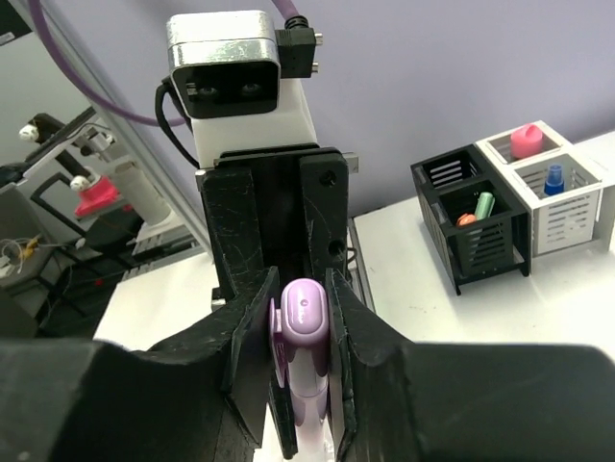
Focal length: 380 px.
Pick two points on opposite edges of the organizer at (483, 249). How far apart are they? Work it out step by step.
True size ≈ 20.8 cm
Edges: (452, 151), (496, 273)
Apparent size = √((496 − 452)² + (273 − 151)²) = 130 px
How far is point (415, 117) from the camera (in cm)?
72.5
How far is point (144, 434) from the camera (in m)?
0.05
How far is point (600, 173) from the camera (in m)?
0.48
